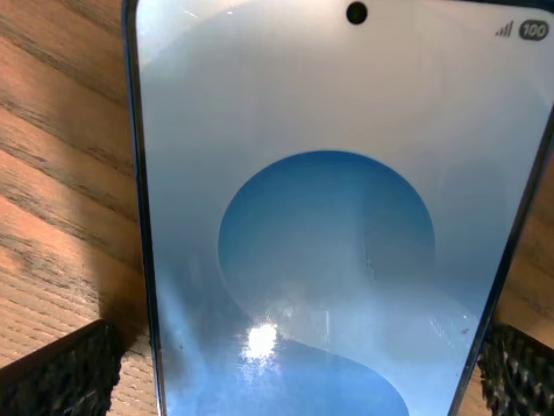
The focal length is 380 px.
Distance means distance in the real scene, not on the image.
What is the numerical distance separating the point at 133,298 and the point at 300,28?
72 mm

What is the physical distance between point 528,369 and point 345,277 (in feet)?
0.135

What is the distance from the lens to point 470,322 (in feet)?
0.262

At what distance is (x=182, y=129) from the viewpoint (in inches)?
2.69

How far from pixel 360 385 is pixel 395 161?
0.182ft

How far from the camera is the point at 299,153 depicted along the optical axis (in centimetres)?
6.8

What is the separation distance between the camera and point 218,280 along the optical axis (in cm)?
8.0

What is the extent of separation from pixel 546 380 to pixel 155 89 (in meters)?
0.089

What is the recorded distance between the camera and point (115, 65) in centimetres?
7.3

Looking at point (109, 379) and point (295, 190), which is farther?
point (109, 379)

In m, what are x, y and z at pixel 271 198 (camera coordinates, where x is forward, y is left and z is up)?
(0.072, 0.001, 0.002)

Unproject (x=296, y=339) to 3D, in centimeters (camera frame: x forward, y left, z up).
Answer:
(8.5, -0.4, -3.0)

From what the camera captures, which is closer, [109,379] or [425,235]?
[425,235]

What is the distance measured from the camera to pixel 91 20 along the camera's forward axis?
70 mm

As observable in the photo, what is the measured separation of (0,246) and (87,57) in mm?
49

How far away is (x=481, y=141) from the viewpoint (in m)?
0.064

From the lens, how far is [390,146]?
0.217 feet

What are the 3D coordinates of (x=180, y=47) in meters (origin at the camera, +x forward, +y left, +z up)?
(0.063, 0.016, 0.026)

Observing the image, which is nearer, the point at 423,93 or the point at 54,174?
the point at 423,93

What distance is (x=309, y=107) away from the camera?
0.065m
